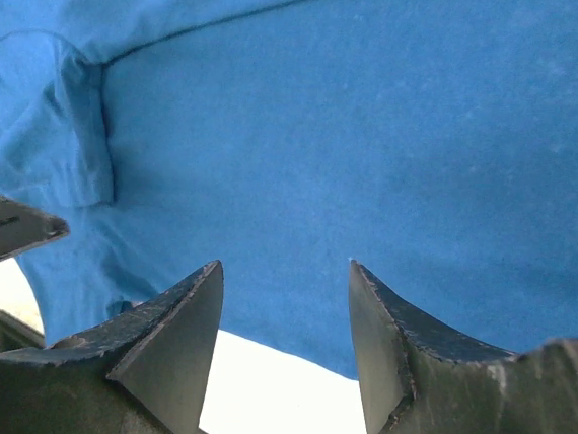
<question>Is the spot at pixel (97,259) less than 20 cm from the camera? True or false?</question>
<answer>False</answer>
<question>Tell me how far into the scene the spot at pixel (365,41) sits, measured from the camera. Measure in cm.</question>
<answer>The camera is 20.7 cm from the spot at pixel (365,41).</answer>
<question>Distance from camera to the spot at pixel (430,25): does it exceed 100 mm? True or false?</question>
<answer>True</answer>
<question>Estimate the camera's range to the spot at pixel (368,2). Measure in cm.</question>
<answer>It's roughly 20.3 cm from the lens.</answer>
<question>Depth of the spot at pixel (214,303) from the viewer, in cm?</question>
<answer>Roughly 13.5 cm from the viewpoint.</answer>
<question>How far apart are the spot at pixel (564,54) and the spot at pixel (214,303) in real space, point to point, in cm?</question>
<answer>It's about 17.4 cm.</answer>
